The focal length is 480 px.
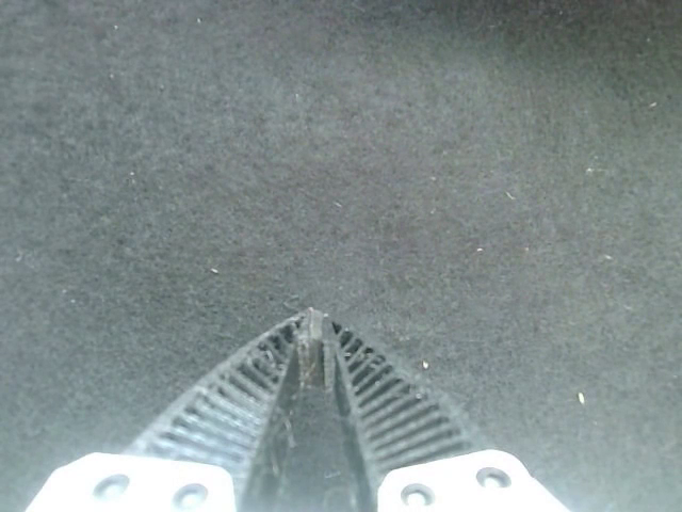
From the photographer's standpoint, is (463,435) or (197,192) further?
(197,192)

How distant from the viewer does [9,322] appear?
157mm

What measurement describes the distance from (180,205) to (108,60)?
0.200 feet

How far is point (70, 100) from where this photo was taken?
16.9 cm

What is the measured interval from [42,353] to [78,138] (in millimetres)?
73

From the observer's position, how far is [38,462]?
0.491ft

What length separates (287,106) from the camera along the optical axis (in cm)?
16.4

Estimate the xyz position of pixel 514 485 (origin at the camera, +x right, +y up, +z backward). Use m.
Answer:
(0.025, -0.036, -0.075)

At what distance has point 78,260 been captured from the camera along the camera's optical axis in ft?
0.52

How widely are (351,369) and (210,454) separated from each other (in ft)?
0.12

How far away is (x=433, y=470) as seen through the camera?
0.252 feet

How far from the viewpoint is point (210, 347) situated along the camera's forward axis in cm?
15.3

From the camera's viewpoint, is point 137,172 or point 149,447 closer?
point 149,447

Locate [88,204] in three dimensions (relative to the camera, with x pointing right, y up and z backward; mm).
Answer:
(-90, 18, -162)

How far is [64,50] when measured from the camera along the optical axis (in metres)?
0.17

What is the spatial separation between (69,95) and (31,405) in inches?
4.15

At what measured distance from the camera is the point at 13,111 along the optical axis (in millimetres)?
170

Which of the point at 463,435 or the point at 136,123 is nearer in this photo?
the point at 463,435

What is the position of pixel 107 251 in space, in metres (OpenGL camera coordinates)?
(-0.082, 0.002, -0.159)

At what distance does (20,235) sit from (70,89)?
0.05 m

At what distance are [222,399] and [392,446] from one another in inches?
1.39
